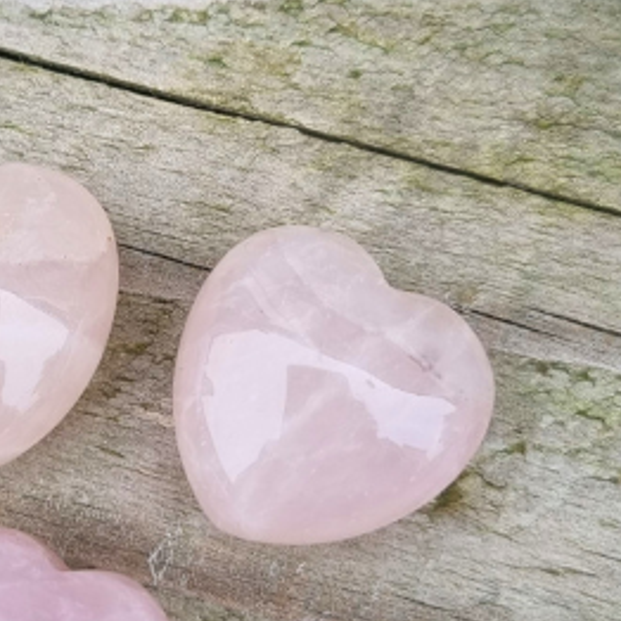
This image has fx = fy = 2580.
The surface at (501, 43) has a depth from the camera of 35 centimeters.
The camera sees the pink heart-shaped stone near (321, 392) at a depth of 32 centimeters.
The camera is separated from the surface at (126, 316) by 34 centimeters.
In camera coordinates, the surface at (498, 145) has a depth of 34 centimeters.
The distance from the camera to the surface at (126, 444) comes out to 34 centimeters.
